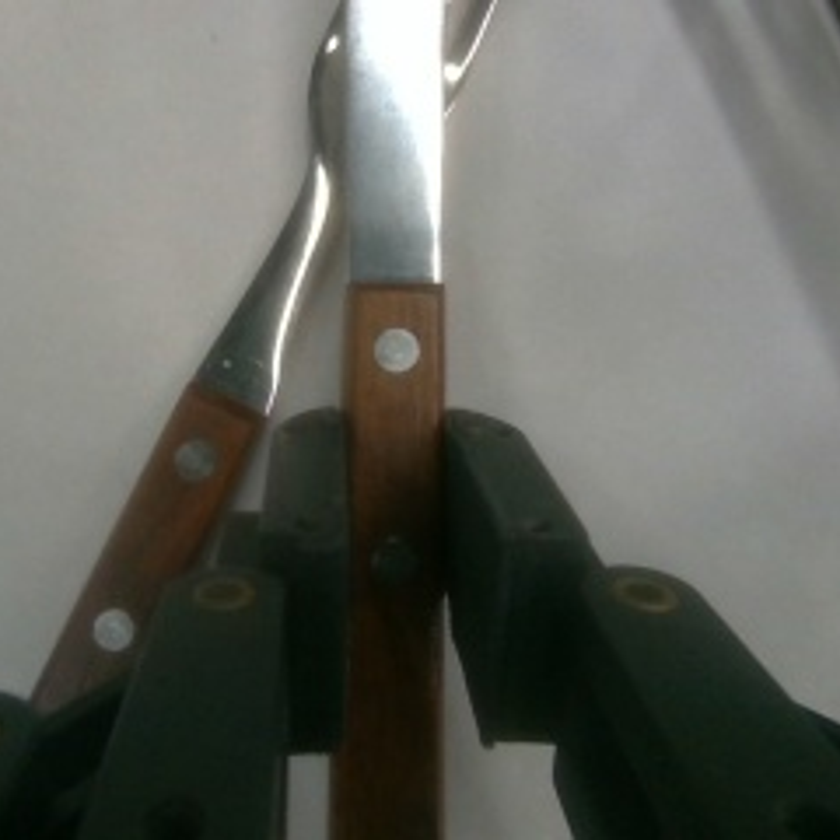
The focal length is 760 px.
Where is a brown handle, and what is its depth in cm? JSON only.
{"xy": [197, 456], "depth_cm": 11.3}
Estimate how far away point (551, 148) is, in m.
0.13
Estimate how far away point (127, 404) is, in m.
0.12
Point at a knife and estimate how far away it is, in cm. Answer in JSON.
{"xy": [390, 761], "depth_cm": 8.5}
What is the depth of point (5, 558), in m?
0.12
